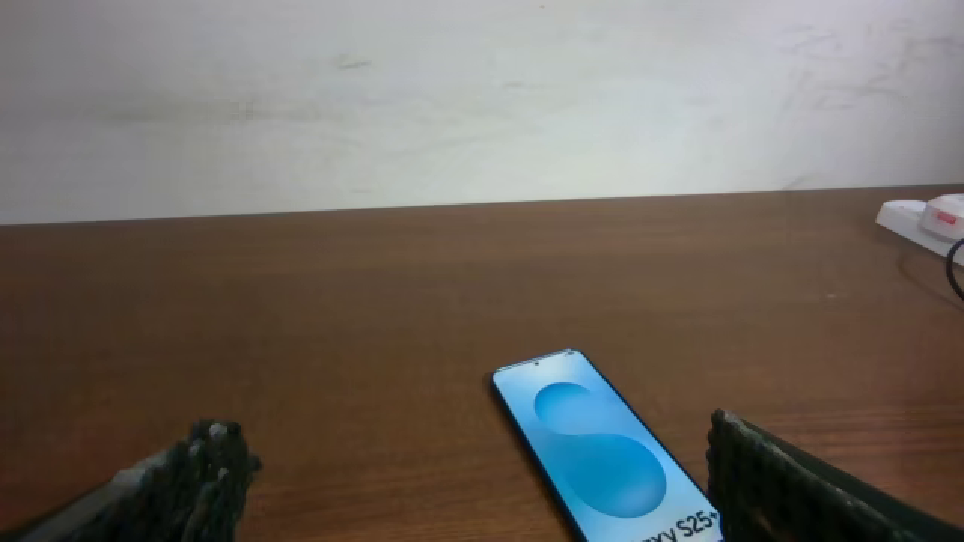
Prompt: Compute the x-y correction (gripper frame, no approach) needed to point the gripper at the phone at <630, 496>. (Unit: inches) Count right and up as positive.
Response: 3.3, -6.3

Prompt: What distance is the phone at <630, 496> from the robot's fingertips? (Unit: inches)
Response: 8.5

